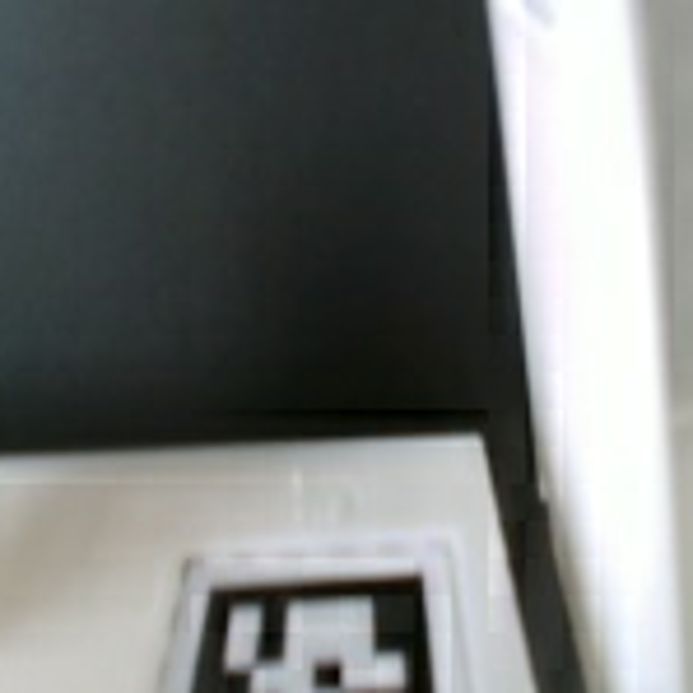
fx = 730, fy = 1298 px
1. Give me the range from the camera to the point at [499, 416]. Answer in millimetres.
100 millimetres
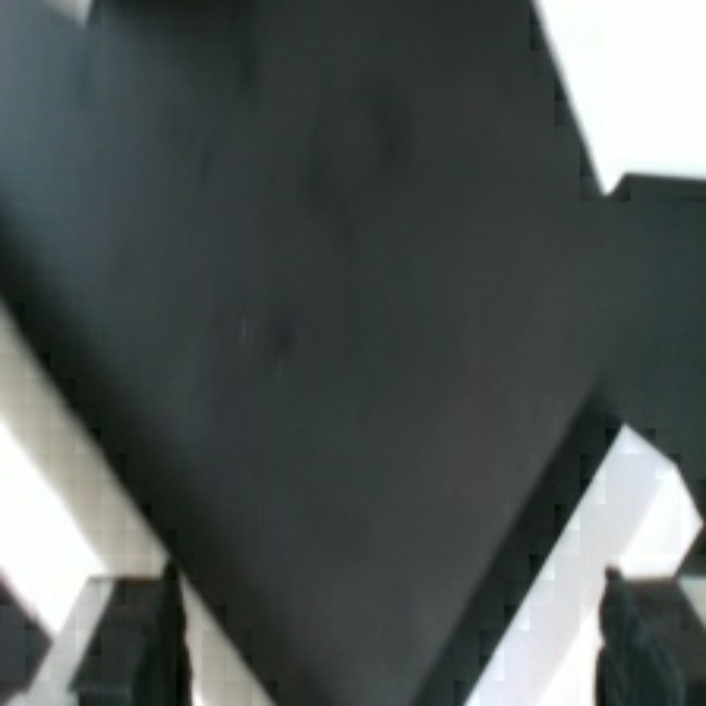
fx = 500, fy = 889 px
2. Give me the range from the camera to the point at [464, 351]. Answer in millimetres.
202 millimetres
